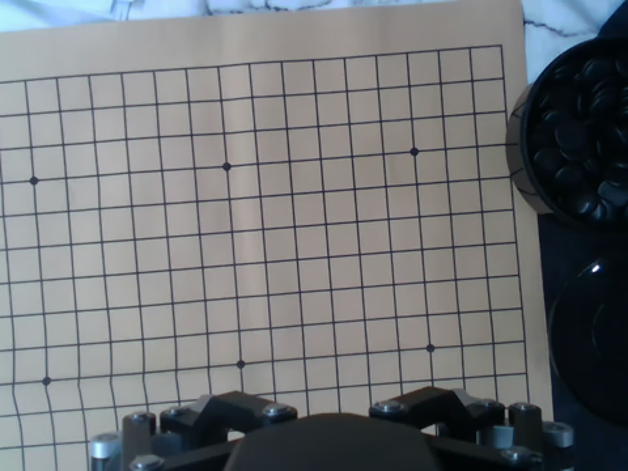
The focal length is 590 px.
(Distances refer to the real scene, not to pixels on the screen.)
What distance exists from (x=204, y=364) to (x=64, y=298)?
109mm

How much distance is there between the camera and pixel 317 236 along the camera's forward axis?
425 millimetres

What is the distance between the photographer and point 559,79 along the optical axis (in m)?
0.380

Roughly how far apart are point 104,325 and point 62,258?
5.6 cm

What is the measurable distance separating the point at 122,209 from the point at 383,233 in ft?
0.614

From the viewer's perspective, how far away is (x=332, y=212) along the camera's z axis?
16.70 inches

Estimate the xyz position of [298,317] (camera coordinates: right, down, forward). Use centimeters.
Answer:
(-1.1, 5.9, 42.5)

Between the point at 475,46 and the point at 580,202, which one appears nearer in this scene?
the point at 580,202

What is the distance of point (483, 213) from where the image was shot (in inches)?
16.55

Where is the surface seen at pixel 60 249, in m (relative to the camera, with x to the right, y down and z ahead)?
(-0.179, 0.010, 0.430)

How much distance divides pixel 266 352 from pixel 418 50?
0.242m

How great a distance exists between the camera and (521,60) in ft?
1.375

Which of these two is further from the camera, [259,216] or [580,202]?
[259,216]

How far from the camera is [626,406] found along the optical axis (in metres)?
0.414

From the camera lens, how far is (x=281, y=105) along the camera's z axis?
1.391 feet

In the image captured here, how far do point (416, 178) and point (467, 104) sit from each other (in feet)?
0.213

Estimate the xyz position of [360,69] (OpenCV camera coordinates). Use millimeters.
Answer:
(33, -119, 422)

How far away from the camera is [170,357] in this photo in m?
0.428

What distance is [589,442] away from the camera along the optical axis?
16.48 inches

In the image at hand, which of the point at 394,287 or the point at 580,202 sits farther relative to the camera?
the point at 394,287

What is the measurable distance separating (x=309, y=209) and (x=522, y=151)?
0.495 ft
